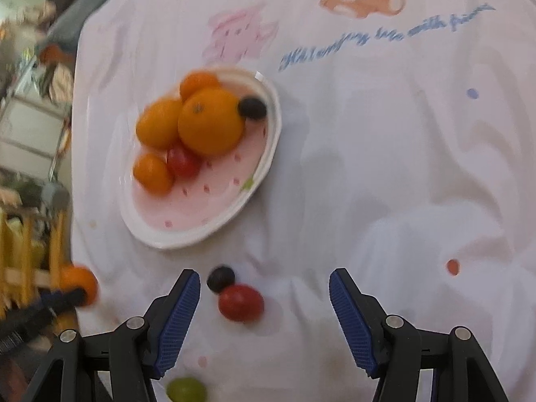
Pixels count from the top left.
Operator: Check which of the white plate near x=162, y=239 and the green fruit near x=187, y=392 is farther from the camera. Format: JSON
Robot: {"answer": "white plate"}
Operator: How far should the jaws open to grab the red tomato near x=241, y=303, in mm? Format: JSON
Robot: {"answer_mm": 33}
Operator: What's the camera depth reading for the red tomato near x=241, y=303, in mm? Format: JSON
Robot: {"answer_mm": 167}
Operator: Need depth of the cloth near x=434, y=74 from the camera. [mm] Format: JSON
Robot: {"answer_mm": 148}
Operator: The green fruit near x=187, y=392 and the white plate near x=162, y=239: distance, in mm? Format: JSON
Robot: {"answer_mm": 134}
